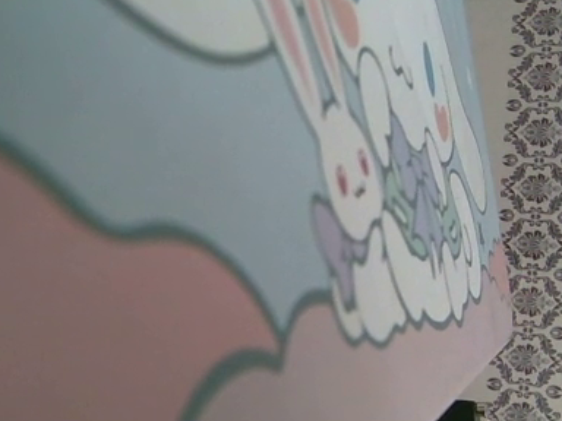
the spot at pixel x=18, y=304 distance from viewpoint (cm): 3.8
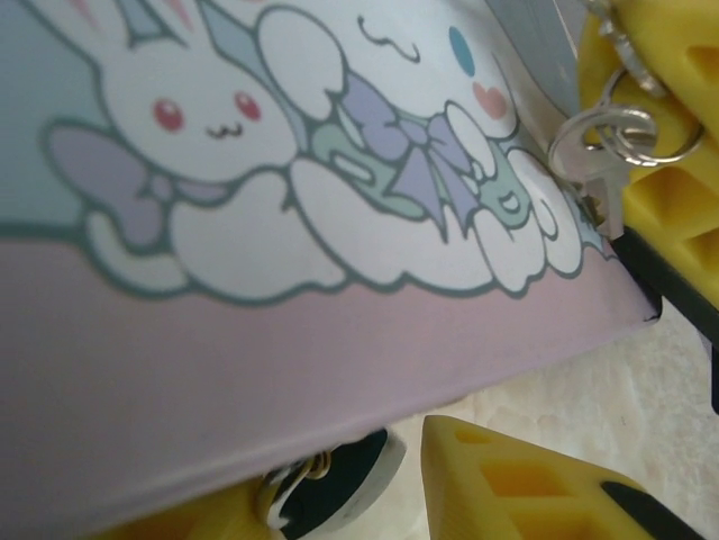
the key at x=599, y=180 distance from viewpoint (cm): 7.5
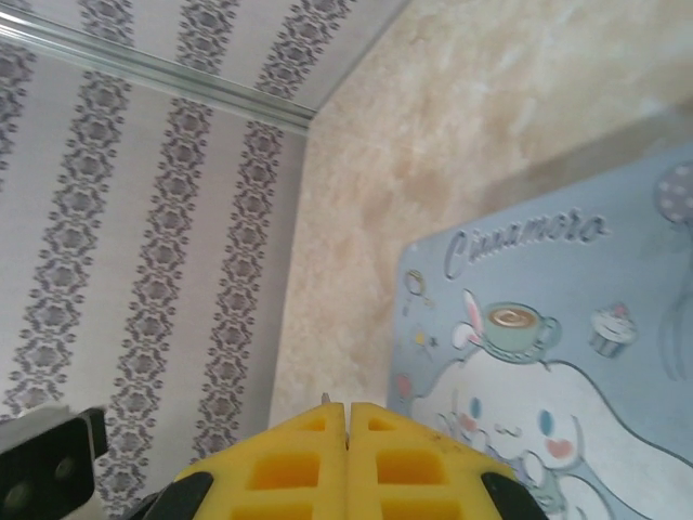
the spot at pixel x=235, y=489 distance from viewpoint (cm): 6.0
